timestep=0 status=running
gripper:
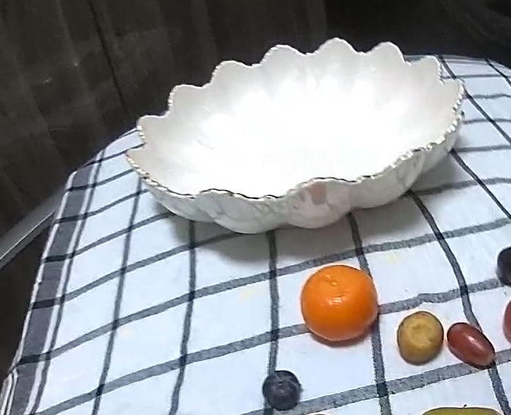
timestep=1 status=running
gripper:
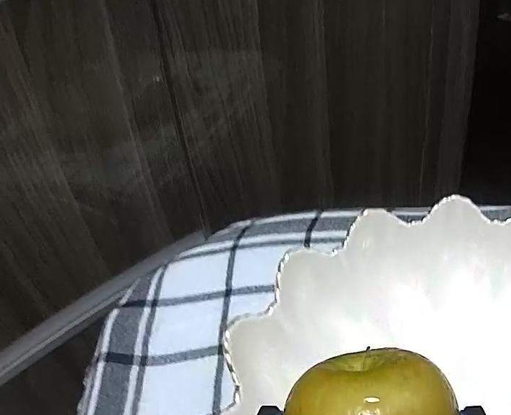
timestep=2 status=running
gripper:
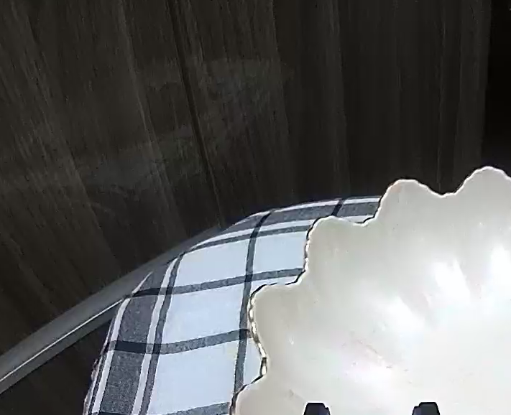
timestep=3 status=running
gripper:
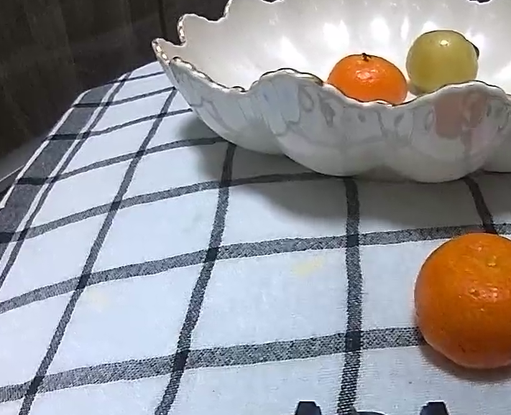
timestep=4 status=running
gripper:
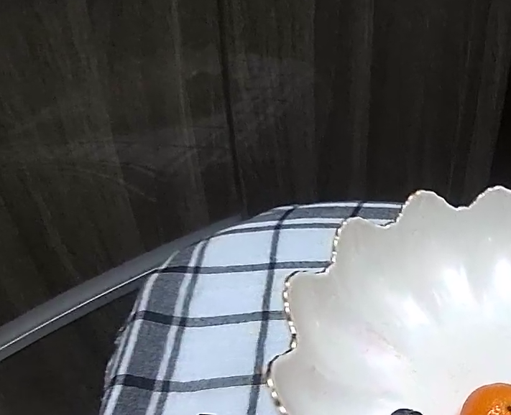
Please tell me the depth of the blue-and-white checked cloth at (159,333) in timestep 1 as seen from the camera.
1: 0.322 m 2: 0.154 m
1
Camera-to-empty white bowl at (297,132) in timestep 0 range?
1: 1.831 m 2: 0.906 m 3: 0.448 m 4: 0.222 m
3
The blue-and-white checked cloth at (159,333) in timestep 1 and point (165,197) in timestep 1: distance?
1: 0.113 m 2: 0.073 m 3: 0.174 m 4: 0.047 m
3
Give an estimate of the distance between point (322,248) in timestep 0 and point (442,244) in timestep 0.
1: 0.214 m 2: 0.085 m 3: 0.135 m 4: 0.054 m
2
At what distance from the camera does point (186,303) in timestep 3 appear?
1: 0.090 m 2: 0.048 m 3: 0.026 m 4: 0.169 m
4
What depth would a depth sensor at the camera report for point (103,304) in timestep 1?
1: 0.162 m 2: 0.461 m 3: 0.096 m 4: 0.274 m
2
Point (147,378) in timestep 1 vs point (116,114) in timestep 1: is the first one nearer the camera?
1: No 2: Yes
2
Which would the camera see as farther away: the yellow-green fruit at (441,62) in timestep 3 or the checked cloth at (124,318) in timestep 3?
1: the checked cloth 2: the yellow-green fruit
2
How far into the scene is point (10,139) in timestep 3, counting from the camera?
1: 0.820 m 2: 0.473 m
2
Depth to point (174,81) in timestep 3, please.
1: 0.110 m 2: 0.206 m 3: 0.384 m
2
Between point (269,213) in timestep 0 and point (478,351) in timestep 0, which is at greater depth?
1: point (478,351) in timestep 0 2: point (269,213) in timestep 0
2
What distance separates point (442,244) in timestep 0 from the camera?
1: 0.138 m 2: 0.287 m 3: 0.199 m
2
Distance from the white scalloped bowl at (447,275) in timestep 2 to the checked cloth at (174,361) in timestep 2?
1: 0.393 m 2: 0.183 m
2
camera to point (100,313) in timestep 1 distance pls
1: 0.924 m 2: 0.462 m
2
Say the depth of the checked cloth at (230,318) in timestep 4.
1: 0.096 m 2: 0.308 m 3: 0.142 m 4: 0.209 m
2
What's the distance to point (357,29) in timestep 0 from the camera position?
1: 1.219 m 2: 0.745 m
2
